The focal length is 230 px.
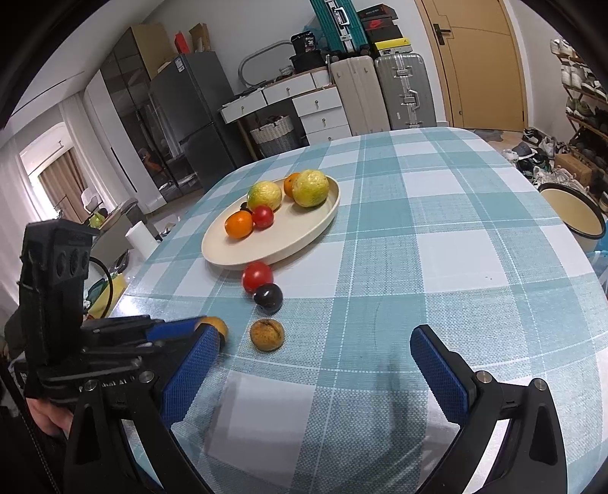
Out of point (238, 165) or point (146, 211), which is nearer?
point (238, 165)

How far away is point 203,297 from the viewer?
0.249 metres

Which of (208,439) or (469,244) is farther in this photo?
(469,244)

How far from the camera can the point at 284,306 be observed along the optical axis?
0.203 meters

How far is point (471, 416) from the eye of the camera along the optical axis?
45 millimetres

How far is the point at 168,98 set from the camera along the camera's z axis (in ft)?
4.656

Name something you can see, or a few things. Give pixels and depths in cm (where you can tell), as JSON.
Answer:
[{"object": "paper roll", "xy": [138, 236], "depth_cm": 55.3}, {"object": "cream basin", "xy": [573, 217]}]

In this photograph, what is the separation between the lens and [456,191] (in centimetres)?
24.2

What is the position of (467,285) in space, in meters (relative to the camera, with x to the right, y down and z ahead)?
(0.120, 0.017, 0.155)

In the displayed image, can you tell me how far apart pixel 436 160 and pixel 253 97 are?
1679 millimetres

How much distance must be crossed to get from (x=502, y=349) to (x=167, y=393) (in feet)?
0.599

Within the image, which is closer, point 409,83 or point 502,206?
point 502,206

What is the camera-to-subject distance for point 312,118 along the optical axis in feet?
4.895

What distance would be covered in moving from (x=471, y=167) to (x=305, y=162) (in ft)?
1.091

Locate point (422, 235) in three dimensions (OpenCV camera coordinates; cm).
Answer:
(10.5, -2.7, 21.0)

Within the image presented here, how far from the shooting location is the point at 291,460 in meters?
0.106

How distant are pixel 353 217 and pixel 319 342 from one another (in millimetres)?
155

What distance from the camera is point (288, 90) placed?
135.0 centimetres
